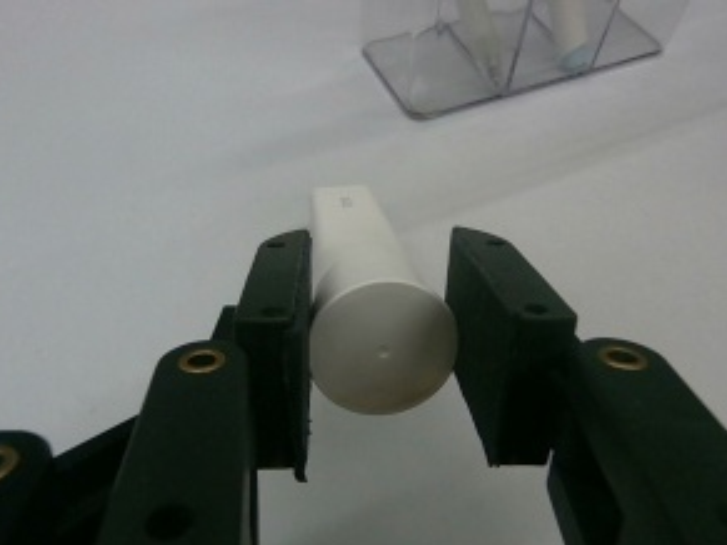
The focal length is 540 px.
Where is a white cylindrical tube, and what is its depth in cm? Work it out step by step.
Pixel: (383, 326)
Opposite edges: (313, 300), (440, 300)
Size in the image = 440 - 313 = 127 px
True size ~ 2.3 cm
Distance = focal length * true size / size in the image = 540 * 2.3 / 127 = 9.8 cm
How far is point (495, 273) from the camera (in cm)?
9.2
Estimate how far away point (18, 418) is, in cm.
15.8
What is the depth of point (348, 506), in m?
0.14
